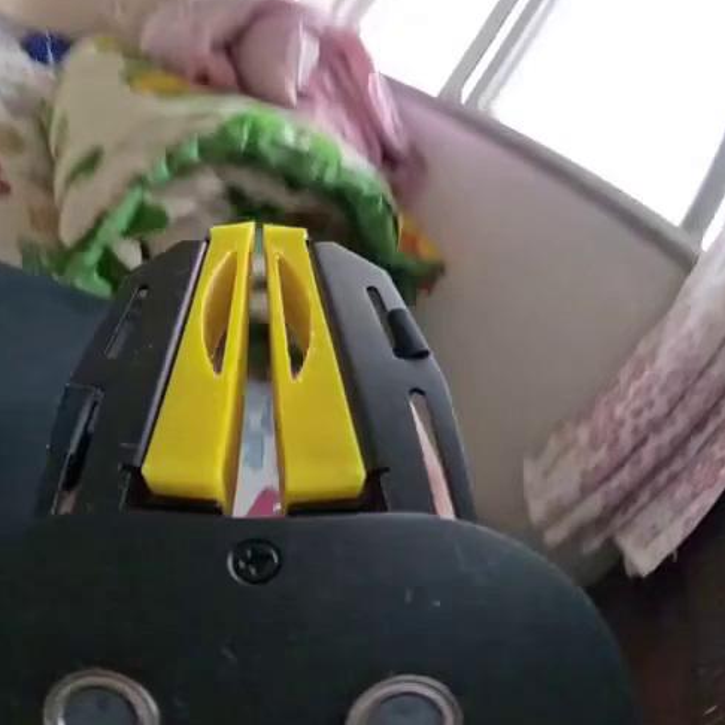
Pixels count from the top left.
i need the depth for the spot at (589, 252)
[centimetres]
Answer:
~153.8 cm
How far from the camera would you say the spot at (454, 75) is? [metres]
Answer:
~2.559 m
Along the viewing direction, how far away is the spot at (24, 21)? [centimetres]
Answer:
~210.8 cm
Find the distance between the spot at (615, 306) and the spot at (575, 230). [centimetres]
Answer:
~33.2 cm
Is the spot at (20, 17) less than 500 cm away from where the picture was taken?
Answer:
yes
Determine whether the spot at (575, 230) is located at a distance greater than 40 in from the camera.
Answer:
yes
